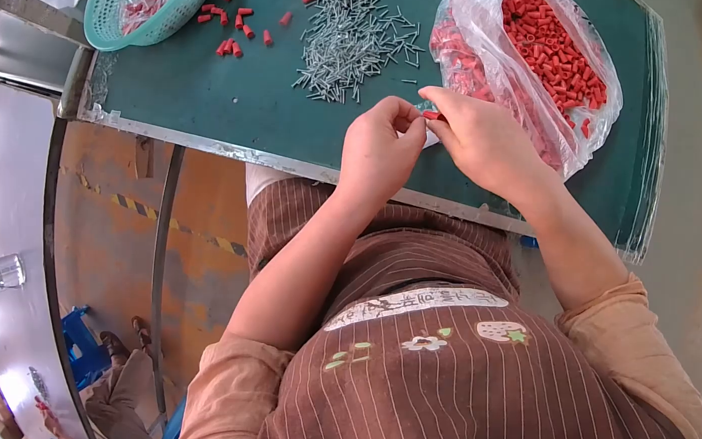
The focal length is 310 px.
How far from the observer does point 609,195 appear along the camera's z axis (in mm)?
409

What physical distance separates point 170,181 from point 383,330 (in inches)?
44.82

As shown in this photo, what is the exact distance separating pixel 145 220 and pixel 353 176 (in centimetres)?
134.6

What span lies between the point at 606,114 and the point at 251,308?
54.6cm

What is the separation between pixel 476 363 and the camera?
0.566ft

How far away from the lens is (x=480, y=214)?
1.372ft

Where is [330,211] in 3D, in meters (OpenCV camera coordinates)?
(-0.019, -0.008, 0.282)

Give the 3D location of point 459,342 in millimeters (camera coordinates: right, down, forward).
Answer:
(73, 86, 194)

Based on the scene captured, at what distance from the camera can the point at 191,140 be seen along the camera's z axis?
429mm

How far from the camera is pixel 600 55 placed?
337 millimetres

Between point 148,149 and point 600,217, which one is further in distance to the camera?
point 148,149

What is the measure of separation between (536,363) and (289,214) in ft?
1.18

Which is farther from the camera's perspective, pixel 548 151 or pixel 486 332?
pixel 548 151

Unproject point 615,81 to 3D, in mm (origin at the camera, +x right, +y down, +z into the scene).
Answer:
(422, -221, 326)

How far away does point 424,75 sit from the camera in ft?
1.29

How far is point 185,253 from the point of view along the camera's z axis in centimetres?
126.4

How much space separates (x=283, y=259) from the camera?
0.29 m

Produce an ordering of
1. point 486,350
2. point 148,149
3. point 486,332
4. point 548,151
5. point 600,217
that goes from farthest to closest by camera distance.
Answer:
point 148,149 → point 600,217 → point 548,151 → point 486,332 → point 486,350

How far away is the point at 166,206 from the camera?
1.10m

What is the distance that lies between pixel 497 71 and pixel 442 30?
106 mm

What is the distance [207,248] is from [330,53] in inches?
44.48

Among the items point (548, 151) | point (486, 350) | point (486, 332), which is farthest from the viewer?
point (548, 151)

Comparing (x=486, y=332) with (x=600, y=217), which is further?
(x=600, y=217)
